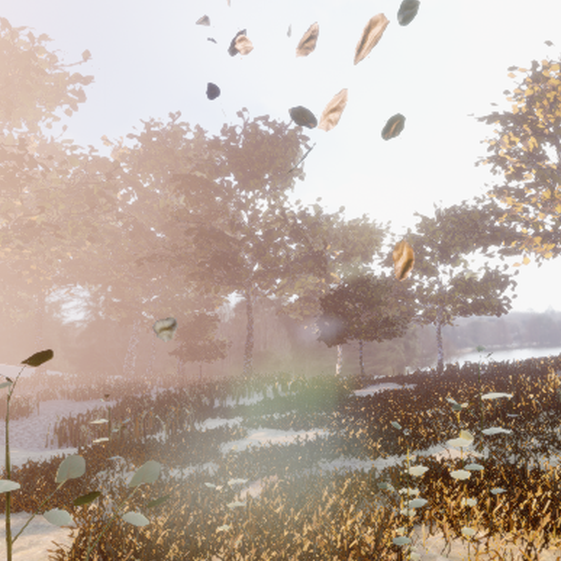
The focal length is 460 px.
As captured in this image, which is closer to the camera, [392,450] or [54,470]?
[392,450]

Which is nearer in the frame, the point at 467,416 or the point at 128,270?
the point at 467,416

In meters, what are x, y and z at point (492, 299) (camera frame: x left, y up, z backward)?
(-23.11, -2.09, -47.84)

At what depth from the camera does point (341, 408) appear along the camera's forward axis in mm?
21262

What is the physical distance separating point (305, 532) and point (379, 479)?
13.3 feet

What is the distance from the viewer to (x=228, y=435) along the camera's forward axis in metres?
17.3

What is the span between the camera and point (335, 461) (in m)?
12.7

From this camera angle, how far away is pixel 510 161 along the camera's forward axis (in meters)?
50.7

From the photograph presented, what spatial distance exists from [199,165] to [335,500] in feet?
140

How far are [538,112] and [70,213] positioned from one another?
157ft

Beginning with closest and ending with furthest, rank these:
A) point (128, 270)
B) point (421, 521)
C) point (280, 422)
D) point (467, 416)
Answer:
point (421, 521), point (467, 416), point (280, 422), point (128, 270)

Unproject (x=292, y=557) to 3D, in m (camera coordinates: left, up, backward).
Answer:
(-0.19, -3.94, -6.48)

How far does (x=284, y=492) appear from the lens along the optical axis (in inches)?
391

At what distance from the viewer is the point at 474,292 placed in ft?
153

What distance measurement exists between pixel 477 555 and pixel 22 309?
74.6 m

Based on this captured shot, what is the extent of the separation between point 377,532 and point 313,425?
1067 centimetres

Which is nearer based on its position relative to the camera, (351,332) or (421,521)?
(421,521)

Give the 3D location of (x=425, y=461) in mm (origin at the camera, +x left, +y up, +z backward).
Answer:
(-3575, -4442, -10835)

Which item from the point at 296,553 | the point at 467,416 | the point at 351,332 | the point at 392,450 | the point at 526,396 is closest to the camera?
the point at 296,553

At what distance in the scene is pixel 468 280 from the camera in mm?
48470

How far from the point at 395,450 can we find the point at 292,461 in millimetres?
3097

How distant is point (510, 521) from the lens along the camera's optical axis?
6.43 metres

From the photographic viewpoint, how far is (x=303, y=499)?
950cm
